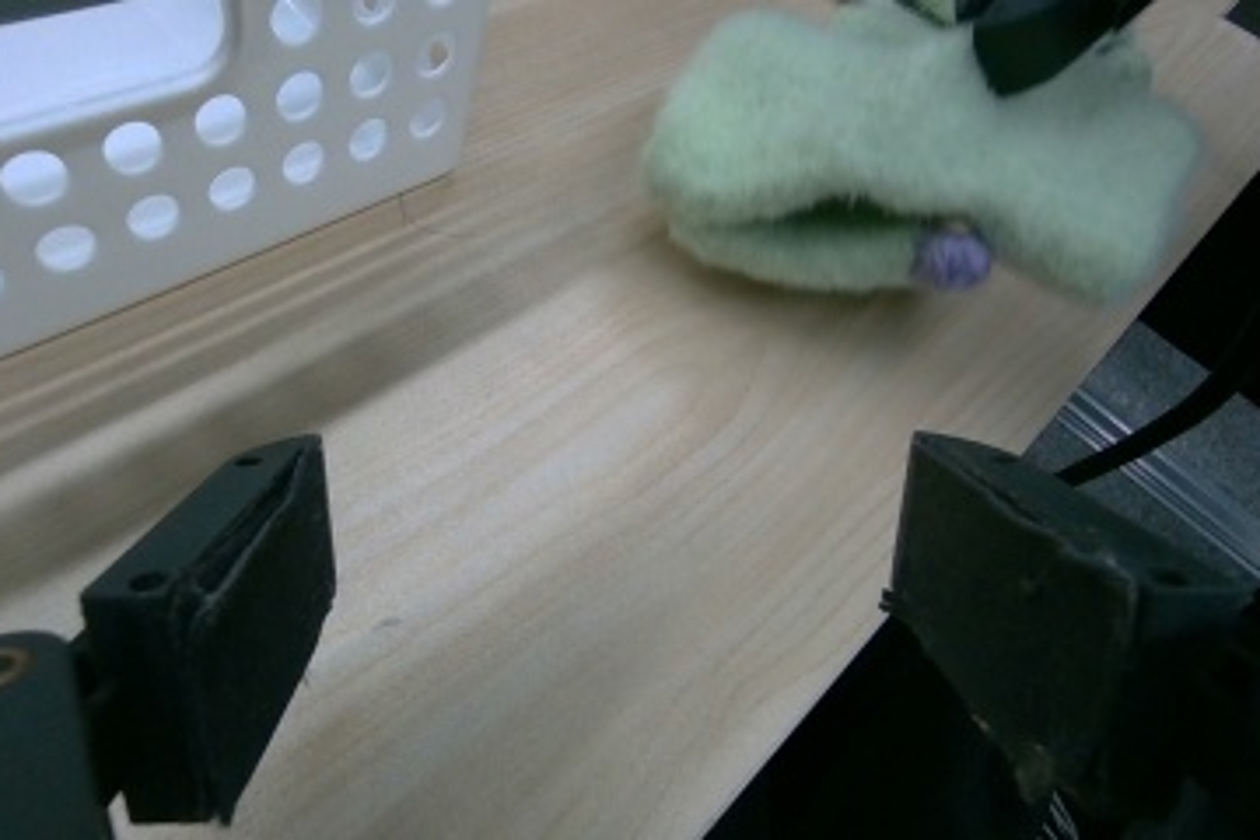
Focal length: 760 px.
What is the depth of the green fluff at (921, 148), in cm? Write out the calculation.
Actual size ≈ 11.1 cm
Opposite edges: (653, 139), (1195, 159)
Size in the image = √((1195 − 653)² + (159 − 139)²) = 542 px
Distance = focal length × actual size / size in the image = 760 × 11.1 / 542 = 15.6 cm
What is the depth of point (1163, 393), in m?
1.15
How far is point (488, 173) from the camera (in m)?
0.19
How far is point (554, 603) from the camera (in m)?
0.13
